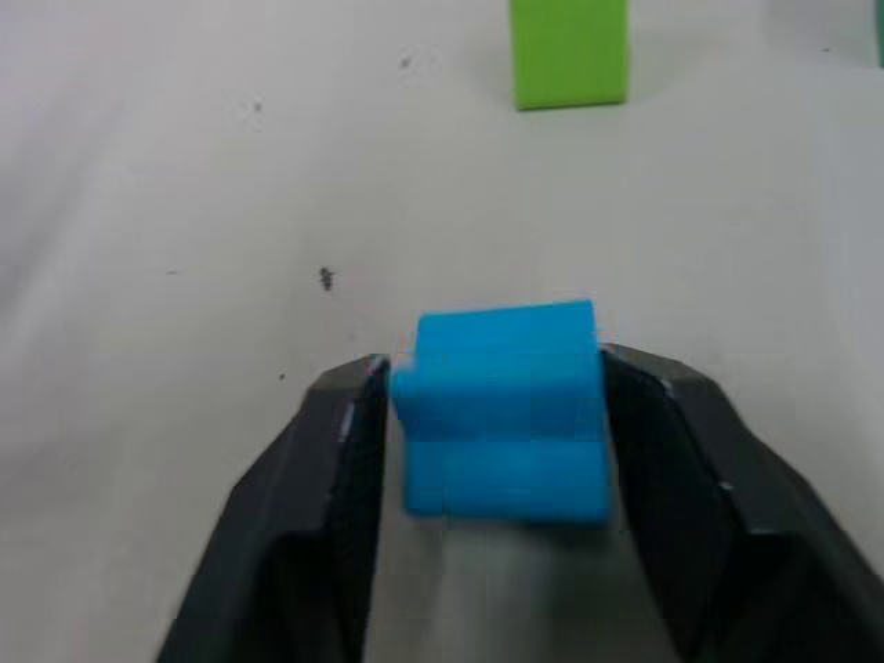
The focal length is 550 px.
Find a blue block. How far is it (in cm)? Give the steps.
Pixel: (507, 410)
Endpoints: (490, 310), (509, 519)
Span in the image = √((509 - 490)² + (519 - 310)²) = 210 px
True span ≈ 3.5 cm
Distance from the camera = focal length · true span / span in the image = 550 · 3.5 / 210 = 9.2 cm
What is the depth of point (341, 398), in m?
0.077
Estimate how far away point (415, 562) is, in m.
0.089
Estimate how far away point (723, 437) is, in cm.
6.6
